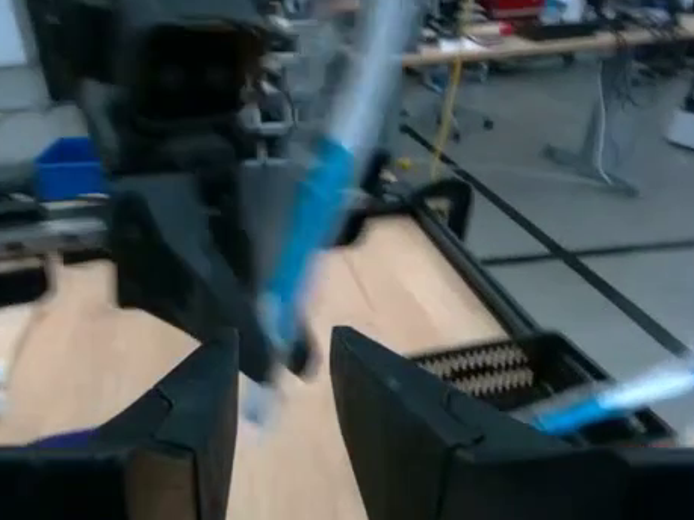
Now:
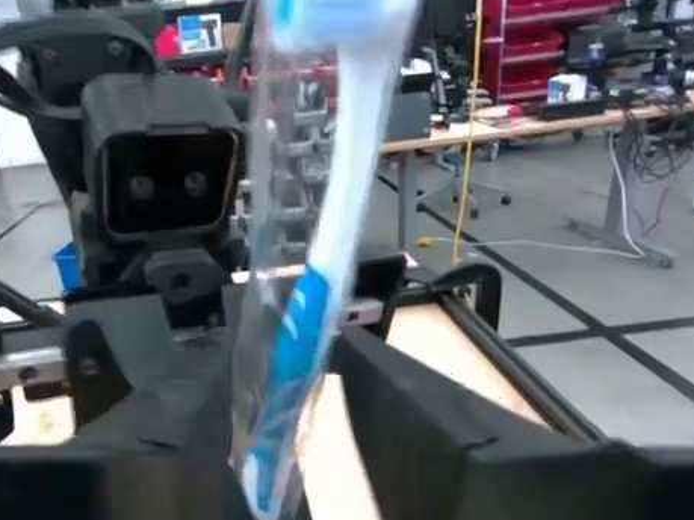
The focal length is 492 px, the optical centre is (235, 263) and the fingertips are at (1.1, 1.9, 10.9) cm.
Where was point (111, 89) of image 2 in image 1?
out of view
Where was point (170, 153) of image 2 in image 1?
[194, 46]
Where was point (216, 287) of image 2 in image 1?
[229, 172]
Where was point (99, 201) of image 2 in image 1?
[131, 90]
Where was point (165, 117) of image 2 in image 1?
[195, 10]
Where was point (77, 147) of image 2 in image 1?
[98, 39]
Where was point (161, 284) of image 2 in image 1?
[185, 167]
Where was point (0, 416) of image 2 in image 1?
[37, 279]
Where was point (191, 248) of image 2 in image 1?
[211, 136]
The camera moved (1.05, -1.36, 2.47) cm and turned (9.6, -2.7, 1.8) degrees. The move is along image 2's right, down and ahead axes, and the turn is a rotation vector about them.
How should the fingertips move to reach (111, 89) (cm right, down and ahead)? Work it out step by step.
In image 1: out of view, so can't triangulate
Estimated depth ≈ 16.6 cm
Right of the camera = (x − centre x) × depth / focal length = (111 − 235) × 16.6 / 492 = -4.2 cm
Down from the camera = (y − centre y) × depth / focal length = (89 − 263) × 16.6 / 492 = -5.9 cm
From the fingertips = (right, down, depth) − fingertips = (-4.2, -5.9, 16.6) − (1.1, 1.9, 10.9) = (-5.3, -7.8, 5.7) cm
Between the fingers? no
